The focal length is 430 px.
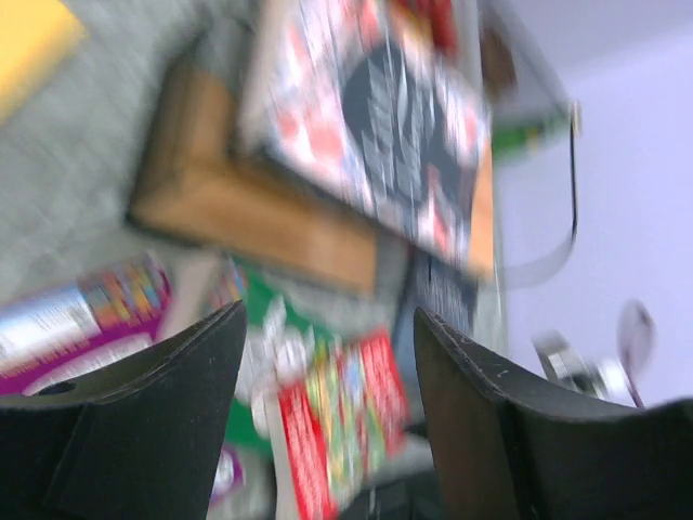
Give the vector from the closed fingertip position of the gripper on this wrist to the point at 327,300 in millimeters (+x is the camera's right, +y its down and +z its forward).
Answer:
(-14, 25, 334)

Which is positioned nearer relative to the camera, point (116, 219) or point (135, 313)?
point (135, 313)

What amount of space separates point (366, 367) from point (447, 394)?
1.224 feet

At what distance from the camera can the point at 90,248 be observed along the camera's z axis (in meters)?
0.316

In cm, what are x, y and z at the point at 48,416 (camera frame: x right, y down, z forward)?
(-3.7, 1.9, 5.2)

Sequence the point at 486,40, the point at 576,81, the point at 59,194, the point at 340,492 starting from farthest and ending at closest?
the point at 576,81 > the point at 486,40 > the point at 340,492 > the point at 59,194

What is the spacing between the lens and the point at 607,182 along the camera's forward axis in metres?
0.780

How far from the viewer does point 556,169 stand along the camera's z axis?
2.791 feet

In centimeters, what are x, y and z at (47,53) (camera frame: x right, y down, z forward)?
(-21.3, -14.9, 30.0)

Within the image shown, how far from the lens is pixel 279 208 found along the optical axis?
1.419 ft

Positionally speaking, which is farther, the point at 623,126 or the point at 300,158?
the point at 623,126

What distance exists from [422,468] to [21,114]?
581mm

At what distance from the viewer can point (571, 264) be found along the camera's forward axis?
2.633 ft

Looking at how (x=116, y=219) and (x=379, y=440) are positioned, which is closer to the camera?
(x=116, y=219)

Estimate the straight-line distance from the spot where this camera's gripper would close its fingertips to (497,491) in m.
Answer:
0.088

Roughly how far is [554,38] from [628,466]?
877 millimetres

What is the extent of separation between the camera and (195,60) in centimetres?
35.6

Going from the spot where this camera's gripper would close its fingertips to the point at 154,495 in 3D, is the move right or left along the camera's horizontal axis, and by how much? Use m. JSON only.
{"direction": "left", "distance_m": 0.031}

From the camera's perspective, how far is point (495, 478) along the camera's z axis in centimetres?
6.9

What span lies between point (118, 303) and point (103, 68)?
19.2 centimetres

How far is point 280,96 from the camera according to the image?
21.6cm

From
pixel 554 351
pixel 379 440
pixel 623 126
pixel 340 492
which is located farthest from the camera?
pixel 623 126

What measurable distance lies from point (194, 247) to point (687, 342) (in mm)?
747

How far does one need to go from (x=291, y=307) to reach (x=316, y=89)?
0.213 meters

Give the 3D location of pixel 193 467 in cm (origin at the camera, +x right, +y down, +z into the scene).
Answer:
(-3.7, 4.9, 10.1)

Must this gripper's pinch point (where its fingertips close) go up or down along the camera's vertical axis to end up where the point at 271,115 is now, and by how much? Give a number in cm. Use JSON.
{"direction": "up", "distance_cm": 9.2}

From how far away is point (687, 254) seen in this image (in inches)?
26.80
